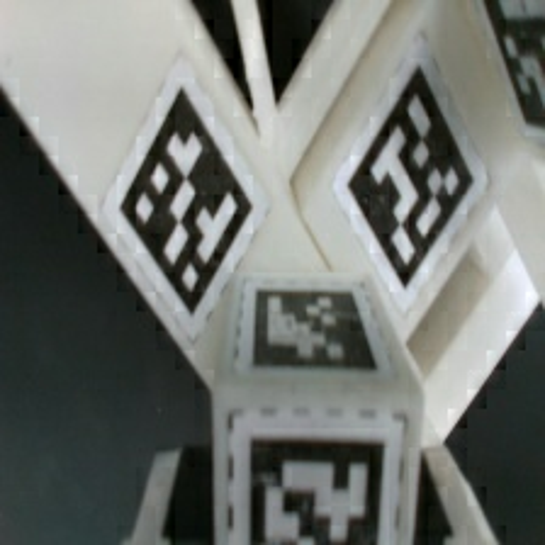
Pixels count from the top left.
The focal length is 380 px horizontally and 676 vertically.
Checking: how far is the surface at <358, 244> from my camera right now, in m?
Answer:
Approximately 0.087m
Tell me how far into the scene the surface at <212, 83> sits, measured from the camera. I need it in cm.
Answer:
Approximately 7.9cm
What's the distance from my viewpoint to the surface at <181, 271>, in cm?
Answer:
Approximately 8.5cm
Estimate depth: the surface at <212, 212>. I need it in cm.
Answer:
Approximately 8.3cm
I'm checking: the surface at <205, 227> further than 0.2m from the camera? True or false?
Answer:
False
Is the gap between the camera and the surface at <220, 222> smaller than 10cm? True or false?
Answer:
True
